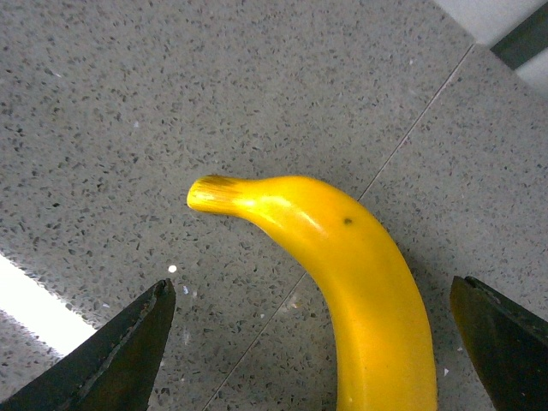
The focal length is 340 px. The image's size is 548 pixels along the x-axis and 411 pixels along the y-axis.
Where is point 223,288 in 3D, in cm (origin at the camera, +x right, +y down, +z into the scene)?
(-2.4, 3.7, 15.8)

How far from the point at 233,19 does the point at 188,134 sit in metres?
0.07

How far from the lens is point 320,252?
13.8 centimetres

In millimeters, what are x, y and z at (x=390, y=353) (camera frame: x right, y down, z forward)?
(44, 55, 129)

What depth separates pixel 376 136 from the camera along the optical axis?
0.19 m

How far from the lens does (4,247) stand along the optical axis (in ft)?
0.47

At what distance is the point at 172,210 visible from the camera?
0.16m

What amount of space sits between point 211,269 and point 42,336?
0.07 m

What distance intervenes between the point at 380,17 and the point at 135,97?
0.16 metres

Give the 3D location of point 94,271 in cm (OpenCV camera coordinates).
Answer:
(-7.9, 2.7, 14.9)

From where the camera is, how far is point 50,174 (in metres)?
0.15

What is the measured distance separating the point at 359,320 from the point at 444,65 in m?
0.17

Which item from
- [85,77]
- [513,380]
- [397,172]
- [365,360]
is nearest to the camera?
[513,380]

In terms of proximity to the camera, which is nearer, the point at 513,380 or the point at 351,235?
the point at 513,380

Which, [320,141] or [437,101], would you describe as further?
[437,101]

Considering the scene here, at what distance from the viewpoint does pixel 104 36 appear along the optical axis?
6.80 inches

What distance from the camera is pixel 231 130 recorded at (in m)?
0.17

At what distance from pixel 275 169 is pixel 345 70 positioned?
76 millimetres

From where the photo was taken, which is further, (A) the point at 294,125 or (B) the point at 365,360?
(A) the point at 294,125

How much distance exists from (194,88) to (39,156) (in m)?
0.08

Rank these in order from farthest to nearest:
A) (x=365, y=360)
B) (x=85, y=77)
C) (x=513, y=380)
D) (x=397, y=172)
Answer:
1. (x=397, y=172)
2. (x=85, y=77)
3. (x=365, y=360)
4. (x=513, y=380)

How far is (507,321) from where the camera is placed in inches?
3.08

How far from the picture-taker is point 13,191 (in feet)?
0.49
